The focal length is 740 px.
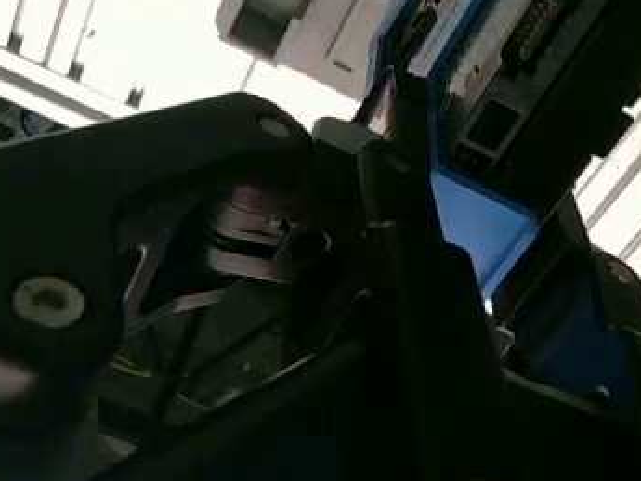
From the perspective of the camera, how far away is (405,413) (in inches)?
2.80

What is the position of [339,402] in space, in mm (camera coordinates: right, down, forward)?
(2, 17, 78)

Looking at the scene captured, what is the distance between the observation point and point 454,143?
0.12m

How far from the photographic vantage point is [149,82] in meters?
0.50

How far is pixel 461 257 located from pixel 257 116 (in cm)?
3.7

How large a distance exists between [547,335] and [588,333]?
0.039ft

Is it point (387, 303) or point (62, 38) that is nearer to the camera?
point (387, 303)

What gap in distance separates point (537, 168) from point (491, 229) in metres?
0.01

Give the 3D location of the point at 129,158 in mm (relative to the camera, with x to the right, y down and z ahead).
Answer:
(-22, -10, 91)

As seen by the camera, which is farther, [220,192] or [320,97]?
[320,97]

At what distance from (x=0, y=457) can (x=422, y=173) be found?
6.8 cm

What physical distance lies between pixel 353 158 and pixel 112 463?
6.0cm

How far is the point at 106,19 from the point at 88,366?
17.82 inches

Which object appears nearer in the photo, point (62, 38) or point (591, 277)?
point (591, 277)

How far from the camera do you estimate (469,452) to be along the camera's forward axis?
0.224 ft

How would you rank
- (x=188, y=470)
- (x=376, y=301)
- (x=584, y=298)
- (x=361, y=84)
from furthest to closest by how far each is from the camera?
(x=361, y=84) → (x=584, y=298) → (x=376, y=301) → (x=188, y=470)

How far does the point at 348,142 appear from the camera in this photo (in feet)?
0.40

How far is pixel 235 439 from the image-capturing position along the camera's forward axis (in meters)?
0.07

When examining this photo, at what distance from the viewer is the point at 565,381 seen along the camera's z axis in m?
0.11

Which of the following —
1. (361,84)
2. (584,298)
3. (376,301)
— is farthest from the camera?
(361,84)

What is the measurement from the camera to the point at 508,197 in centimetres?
12.0

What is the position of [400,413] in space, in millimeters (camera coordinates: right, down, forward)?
(8, 17, 72)

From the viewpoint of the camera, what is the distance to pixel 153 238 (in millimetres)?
96
